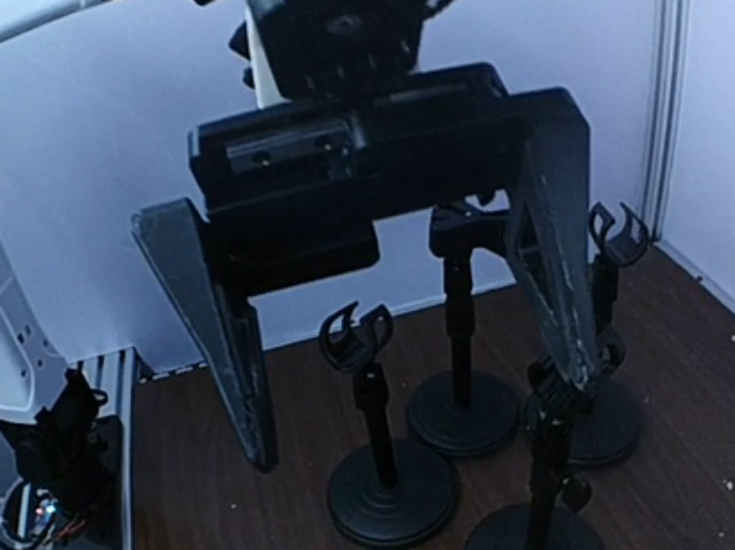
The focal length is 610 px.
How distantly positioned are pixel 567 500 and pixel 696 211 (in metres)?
0.55

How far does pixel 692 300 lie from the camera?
0.67m

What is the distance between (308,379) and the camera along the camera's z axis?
0.64 m

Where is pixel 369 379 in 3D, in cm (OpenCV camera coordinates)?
(0.1, 7.1, 41.0)

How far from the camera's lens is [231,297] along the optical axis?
18.6 centimetres

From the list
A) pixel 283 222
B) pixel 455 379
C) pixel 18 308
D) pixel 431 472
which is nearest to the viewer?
pixel 283 222

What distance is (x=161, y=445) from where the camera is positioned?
0.58m

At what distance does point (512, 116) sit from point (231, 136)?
85 millimetres

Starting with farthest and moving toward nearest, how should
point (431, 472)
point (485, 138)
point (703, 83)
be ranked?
1. point (703, 83)
2. point (431, 472)
3. point (485, 138)

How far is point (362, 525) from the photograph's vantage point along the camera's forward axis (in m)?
0.47

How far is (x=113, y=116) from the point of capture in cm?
57.1

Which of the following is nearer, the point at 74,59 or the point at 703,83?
the point at 74,59

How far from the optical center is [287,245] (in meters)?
0.21

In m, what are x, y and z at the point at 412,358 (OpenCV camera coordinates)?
(0.048, 0.090, 0.651)

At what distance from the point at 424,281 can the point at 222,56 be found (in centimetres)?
37.7

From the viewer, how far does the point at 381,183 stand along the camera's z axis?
0.616 ft

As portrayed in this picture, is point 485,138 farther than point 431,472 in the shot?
No

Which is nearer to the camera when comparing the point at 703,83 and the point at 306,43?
the point at 306,43

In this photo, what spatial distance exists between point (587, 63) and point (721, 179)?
221 millimetres

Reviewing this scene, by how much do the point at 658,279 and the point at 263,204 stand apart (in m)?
0.66

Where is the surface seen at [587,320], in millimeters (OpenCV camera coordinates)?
(61, 12, 161)

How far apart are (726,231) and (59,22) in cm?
78.9

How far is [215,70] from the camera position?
57.7cm
